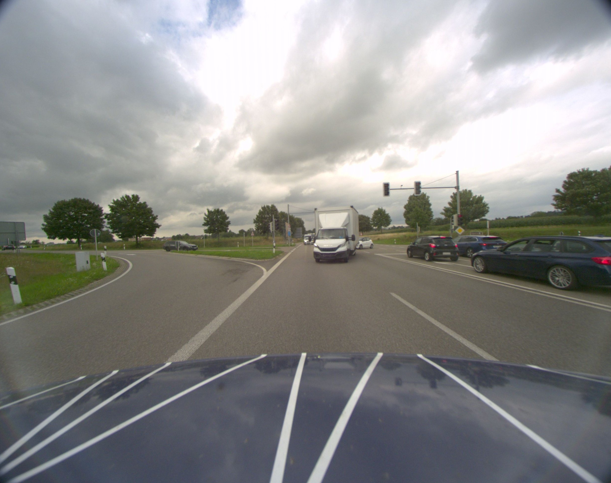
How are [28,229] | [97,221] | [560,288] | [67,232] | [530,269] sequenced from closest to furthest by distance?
[560,288] < [530,269] < [28,229] < [67,232] < [97,221]

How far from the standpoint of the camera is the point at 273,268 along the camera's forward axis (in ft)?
40.1

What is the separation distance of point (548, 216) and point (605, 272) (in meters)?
68.9

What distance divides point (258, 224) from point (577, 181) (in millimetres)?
66096

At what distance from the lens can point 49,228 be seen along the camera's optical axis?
1835 inches

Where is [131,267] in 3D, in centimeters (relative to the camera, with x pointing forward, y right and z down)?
(1446, -1122, 166)

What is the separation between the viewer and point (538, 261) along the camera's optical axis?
655cm

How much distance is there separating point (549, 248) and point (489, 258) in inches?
68.0

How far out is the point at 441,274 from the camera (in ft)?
30.7

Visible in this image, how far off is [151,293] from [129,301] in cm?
97

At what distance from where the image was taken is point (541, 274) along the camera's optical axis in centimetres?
650

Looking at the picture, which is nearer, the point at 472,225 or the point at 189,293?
the point at 189,293

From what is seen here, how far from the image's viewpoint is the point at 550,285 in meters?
6.19

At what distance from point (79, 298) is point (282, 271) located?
24.0ft

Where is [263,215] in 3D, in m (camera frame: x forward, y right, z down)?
(62.09, -11.55, -7.18)

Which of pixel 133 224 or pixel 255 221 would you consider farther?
pixel 255 221

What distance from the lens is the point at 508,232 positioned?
40.1 meters

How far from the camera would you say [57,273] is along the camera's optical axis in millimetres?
13280

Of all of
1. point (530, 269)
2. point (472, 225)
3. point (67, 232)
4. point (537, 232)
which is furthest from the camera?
point (472, 225)

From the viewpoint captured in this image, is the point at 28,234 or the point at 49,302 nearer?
the point at 49,302

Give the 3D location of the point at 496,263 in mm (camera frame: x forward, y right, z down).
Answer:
(8025, 6753, 790)

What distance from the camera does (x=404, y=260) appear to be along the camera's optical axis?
49.0 feet

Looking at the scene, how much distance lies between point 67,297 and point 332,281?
29.4 ft
